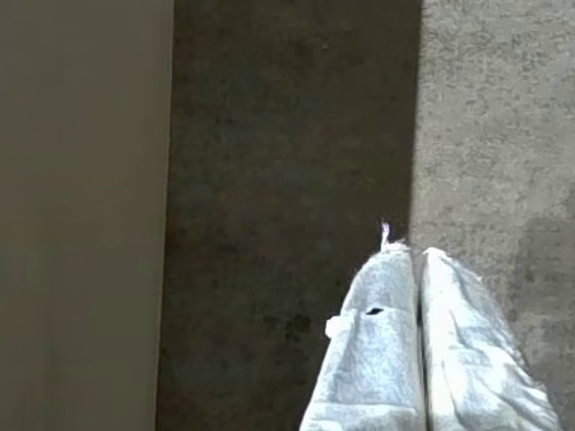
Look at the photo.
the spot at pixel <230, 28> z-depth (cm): 57.7
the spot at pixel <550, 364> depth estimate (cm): 54.3
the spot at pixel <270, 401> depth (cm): 55.9
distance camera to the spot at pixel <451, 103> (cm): 56.0
